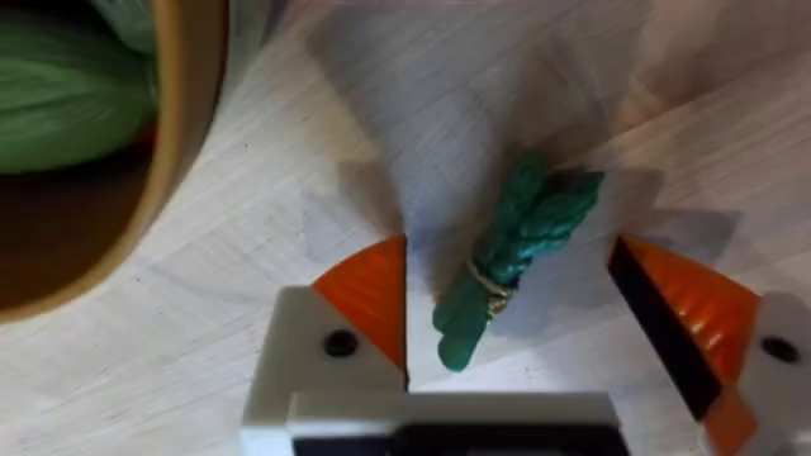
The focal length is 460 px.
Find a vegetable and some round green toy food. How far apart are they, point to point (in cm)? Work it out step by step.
Vegetable: pixel (508, 253), depth ≈ 17.5 cm
Round green toy food: pixel (63, 88), depth ≈ 9.9 cm
Difference in the image plane ≈ 12.0 cm
Depth difference = 17.5 - 9.9 = 7.6 cm
Distance = √(difference in the image plane² + depth difference²) = √(12.0² + 7.6²) = 14.2 cm
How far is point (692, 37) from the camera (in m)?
0.148
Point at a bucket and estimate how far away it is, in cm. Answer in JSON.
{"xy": [178, 139], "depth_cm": 7.0}
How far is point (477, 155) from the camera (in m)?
0.175
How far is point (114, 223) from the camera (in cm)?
9.7
